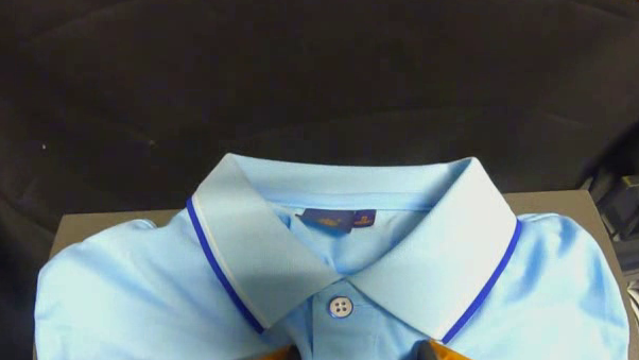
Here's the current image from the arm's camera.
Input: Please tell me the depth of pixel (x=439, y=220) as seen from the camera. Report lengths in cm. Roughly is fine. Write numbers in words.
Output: fifteen centimetres
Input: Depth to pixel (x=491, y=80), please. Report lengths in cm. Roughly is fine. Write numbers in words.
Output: sixty-two centimetres
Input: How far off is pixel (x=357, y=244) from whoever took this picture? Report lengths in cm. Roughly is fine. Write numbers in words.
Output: sixteen centimetres
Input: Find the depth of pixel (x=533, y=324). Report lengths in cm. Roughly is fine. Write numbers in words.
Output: twelve centimetres
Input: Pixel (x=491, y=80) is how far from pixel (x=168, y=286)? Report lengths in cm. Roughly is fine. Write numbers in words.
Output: seventy centimetres
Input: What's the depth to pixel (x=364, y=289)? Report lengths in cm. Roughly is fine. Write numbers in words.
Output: thirteen centimetres
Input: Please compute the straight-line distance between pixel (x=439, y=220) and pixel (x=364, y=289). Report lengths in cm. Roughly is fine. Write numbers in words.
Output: five centimetres
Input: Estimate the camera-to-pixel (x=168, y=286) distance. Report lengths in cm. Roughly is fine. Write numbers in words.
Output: fifteen centimetres
